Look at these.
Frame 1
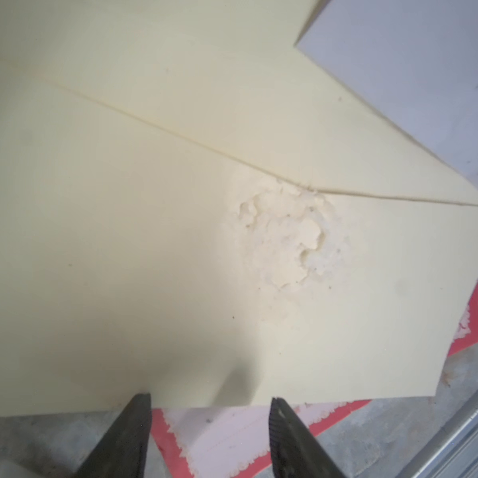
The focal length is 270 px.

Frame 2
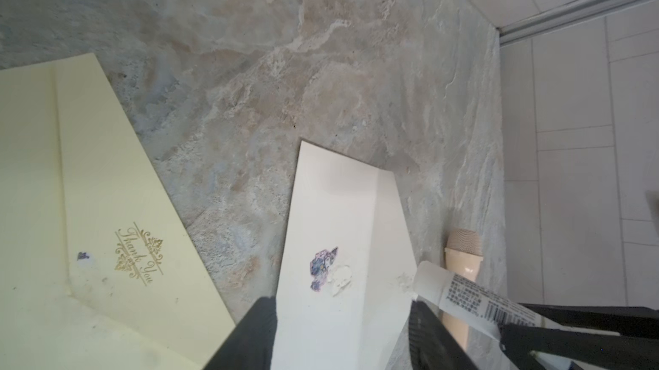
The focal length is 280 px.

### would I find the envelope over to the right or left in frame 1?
left

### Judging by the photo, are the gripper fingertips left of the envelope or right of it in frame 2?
right

